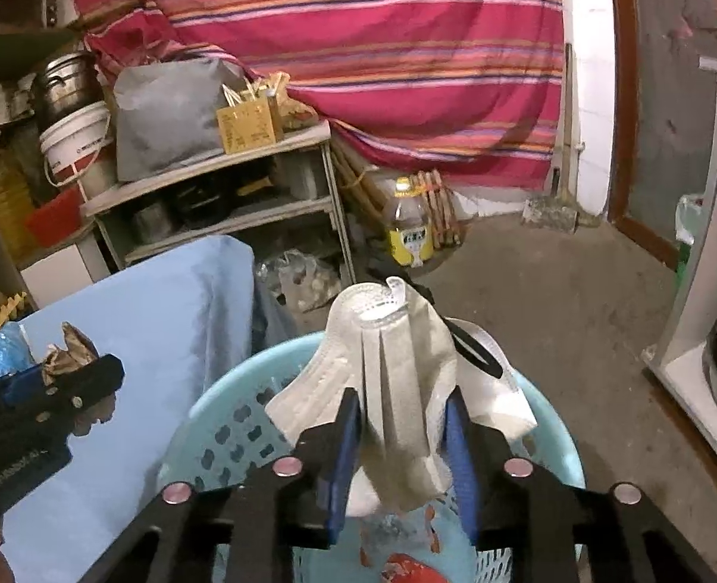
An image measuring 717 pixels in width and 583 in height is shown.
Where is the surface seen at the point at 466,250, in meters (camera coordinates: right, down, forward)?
(0.408, -0.160, 1.358)

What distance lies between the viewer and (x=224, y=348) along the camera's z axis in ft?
1.184

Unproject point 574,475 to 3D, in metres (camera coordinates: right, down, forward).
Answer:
(0.111, 0.096, 0.150)

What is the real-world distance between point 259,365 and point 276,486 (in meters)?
0.202

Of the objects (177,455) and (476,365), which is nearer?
(476,365)

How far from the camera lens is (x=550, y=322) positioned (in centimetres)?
96.3

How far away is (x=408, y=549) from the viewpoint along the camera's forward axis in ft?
1.027

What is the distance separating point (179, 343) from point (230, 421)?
134 mm

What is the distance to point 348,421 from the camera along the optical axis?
0.330 ft

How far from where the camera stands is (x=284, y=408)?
13.9 centimetres

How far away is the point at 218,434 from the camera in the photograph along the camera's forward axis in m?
0.237

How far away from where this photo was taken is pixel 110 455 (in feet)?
0.770

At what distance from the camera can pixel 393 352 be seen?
11.6 centimetres

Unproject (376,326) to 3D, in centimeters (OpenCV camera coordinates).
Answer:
(0.6, 1.1, 11.7)

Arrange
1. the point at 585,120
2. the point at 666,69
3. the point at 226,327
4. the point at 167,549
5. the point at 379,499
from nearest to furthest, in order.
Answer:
the point at 167,549 → the point at 379,499 → the point at 226,327 → the point at 666,69 → the point at 585,120

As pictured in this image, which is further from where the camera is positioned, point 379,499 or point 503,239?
point 503,239

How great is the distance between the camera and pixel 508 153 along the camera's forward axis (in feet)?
4.416

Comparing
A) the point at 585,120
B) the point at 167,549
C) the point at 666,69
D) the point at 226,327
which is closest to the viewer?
the point at 167,549

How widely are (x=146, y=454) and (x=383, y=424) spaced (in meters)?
0.227

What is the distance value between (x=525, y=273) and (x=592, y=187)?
0.683 m

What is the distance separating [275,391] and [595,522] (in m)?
0.250

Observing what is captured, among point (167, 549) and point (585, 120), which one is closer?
point (167, 549)

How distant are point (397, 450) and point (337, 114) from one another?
49.95 inches
